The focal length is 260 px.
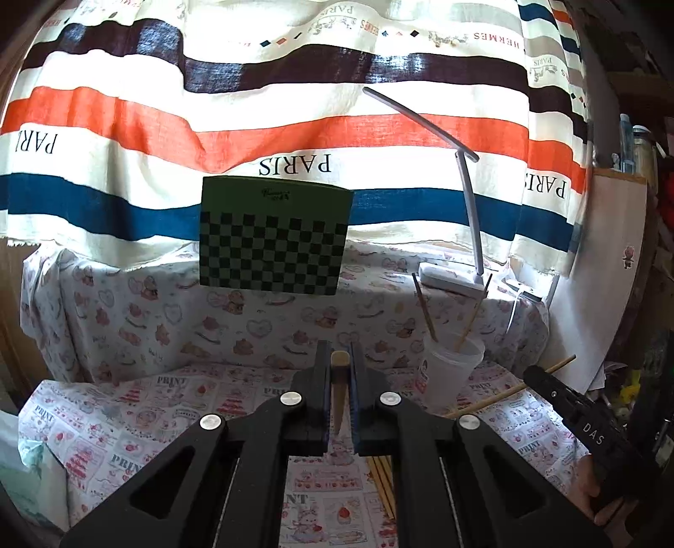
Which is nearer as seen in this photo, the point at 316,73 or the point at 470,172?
the point at 316,73

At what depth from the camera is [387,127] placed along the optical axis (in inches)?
15.15

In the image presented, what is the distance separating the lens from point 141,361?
32.3cm

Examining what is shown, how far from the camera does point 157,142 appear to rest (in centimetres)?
23.8

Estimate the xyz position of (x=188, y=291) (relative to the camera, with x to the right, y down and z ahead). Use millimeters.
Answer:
(-195, 14, 304)

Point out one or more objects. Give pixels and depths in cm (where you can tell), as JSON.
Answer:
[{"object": "white desk lamp", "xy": [468, 211], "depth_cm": 39.0}, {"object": "wooden chopstick", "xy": [338, 390]}, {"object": "green checkered box", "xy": [274, 240], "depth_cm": 28.2}]

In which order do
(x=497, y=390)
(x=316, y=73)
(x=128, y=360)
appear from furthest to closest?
(x=497, y=390), (x=128, y=360), (x=316, y=73)

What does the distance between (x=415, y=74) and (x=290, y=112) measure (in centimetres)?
24.0

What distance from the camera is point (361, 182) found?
0.419 m

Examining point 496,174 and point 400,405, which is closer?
point 400,405

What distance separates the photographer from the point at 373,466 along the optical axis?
0.768ft

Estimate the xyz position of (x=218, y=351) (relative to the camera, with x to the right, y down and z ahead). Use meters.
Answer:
(-0.172, 0.103, 0.345)

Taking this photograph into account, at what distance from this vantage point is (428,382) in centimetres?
34.0

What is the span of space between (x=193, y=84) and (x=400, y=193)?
383 millimetres

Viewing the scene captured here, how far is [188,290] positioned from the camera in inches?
11.97

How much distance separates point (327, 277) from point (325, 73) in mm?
287

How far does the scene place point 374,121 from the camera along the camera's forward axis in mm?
386

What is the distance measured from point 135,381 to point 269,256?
0.989 feet
